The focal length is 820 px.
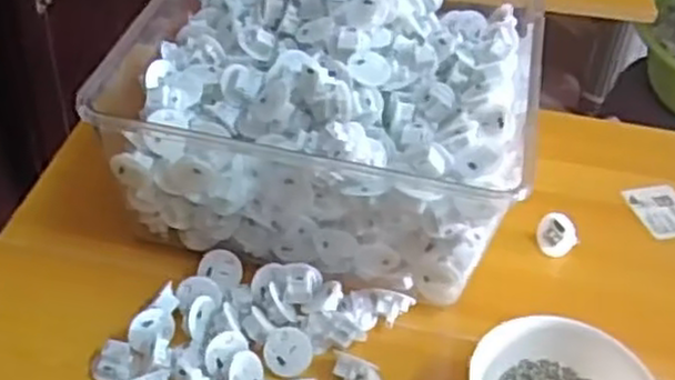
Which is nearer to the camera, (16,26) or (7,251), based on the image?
(7,251)

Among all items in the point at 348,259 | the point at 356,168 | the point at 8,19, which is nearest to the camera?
the point at 356,168

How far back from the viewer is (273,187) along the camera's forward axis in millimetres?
573

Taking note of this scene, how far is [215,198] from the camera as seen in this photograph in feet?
1.888

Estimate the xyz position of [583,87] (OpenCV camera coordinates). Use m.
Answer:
(0.441, -0.185, 1.521)

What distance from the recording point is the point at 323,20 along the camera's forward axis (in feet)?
2.125

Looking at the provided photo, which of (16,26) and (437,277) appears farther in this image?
(16,26)

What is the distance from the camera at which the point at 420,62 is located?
639mm

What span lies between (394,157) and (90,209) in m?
0.247

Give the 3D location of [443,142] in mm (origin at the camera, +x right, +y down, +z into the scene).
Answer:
(71, -32, 563)

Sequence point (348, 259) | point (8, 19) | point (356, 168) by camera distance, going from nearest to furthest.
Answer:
1. point (356, 168)
2. point (348, 259)
3. point (8, 19)

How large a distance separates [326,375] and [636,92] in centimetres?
78.6

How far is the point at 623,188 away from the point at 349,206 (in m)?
0.297

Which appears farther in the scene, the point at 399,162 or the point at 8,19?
the point at 8,19

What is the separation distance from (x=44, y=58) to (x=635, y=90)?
0.788 meters

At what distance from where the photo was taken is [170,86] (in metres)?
0.590

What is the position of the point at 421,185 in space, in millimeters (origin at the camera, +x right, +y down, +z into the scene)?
(53, -3, 530)

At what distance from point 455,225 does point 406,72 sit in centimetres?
14.1

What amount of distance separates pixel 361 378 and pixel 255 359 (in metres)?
0.071

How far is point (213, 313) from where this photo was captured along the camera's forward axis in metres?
0.568

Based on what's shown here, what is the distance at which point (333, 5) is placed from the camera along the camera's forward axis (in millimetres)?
654

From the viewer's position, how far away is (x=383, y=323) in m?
0.589

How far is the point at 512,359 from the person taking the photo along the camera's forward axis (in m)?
0.562
